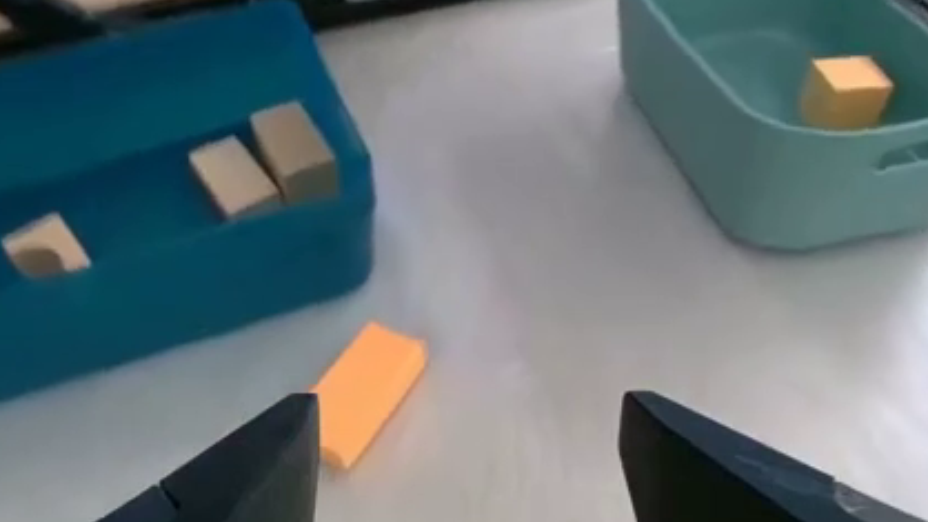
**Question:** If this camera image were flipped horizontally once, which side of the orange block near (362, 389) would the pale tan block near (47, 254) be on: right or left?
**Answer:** right

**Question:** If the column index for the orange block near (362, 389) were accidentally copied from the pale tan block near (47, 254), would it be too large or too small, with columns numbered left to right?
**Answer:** too small

